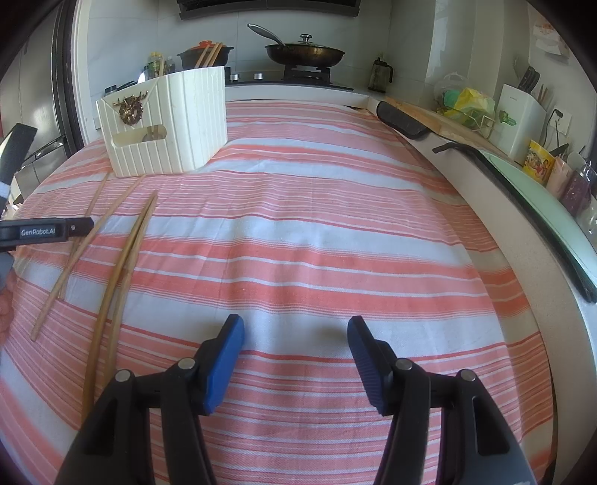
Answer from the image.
If I'm looking through this camera, how far away is the red-and-white striped cloth at (335,223)?
a. 15.0 inches b. 7.3 inches c. 30.9 inches
b
From where this photo was taken, how far away is the surface at (179,219)?
a. 14.7 inches b. 7.1 inches c. 21.1 inches d. 10.2 inches
b
How far does the camera sit from the surface at (107,177)?
a. 9.5 inches b. 20.5 inches
a
Depth of the surface at (469,174) from the viewer?
a. 5.0 inches b. 1.8 inches c. 8.1 inches d. 3.0 inches
c
How much distance separates the camera from the surface at (150,289)?
a. 5.2 inches b. 8.3 inches
a
